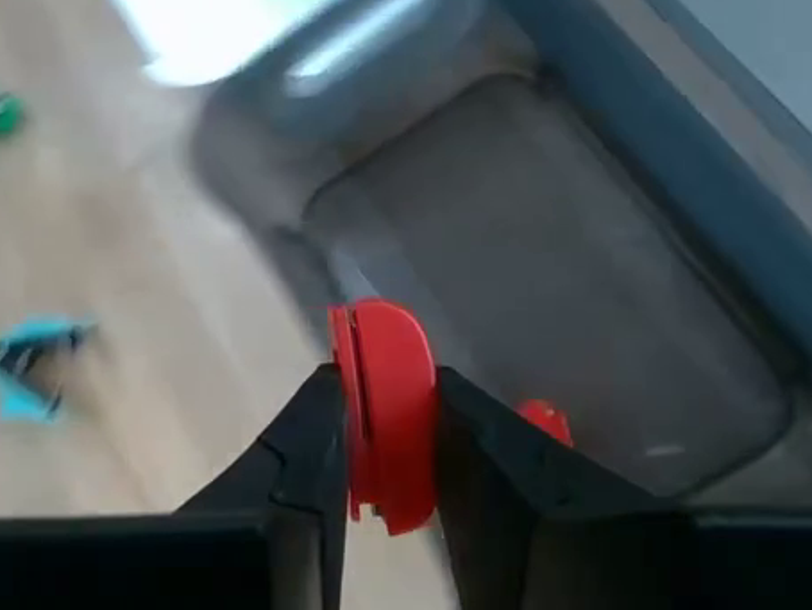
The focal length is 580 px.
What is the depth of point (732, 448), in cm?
19.4
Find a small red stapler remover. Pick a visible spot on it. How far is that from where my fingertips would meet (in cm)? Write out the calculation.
Where the fingertips would meet: at (391, 387), depth ≈ 10.9 cm
Small red stapler remover: at (380, 405), depth ≈ 9.2 cm
Ahead = object depth - fingertip depth = 9.2 - 10.9 = -1.7 cm
Right of the fingertips ≈ -0.4 cm
Down from the fingertips ≈ 0.0 cm
Total distance = sqrt(ahead^2 + right^2 + down^2) = sqrt((-1.7)^2 + (-0.4)^2 + 0.0^2) = 1.7 cm
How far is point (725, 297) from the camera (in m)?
0.20
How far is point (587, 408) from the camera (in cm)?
20.8
